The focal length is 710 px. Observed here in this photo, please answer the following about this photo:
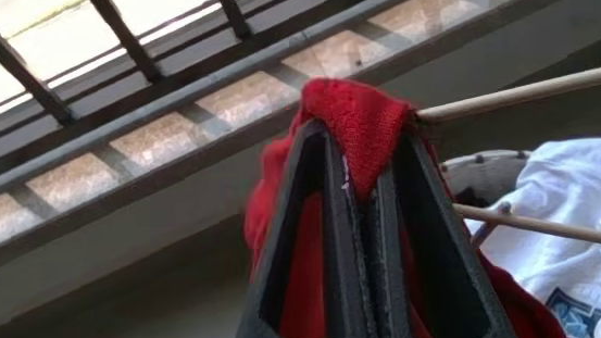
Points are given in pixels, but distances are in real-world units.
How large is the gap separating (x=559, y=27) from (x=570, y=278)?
501mm

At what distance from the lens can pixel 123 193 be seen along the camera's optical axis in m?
0.947

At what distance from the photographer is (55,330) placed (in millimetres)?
1175

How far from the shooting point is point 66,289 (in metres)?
1.104

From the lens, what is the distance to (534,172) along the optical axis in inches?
28.22

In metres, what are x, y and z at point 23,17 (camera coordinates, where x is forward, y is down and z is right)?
(0.842, -0.182, -0.334)

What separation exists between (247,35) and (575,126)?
568 mm

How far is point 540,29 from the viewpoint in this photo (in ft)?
3.355

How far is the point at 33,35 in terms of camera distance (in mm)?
868

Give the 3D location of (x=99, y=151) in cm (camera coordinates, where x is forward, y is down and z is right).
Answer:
(97.2, -2.4, -27.8)

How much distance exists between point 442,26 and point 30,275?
69.0cm

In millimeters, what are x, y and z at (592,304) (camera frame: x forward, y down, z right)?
(654, 125, 269)

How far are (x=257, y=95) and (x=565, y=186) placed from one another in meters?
0.427

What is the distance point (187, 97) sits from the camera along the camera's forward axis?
0.963 metres

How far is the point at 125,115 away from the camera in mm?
962

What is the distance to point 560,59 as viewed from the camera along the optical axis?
1104 millimetres

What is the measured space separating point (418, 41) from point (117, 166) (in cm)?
43.6

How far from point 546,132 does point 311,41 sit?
1.446ft
